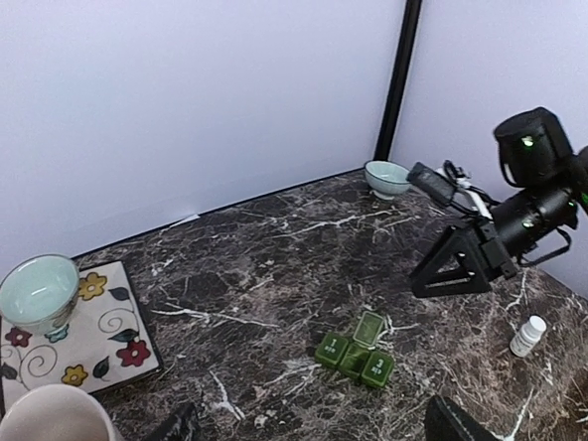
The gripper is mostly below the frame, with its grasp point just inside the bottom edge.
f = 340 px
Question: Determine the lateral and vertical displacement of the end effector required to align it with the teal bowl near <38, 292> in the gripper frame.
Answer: 35.4 centimetres left / 11.3 centimetres down

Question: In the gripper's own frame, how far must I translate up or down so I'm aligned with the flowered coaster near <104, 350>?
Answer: 16.8 centimetres down

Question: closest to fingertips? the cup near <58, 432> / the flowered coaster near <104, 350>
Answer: The cup

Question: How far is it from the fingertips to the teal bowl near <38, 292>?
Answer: 43.1 centimetres

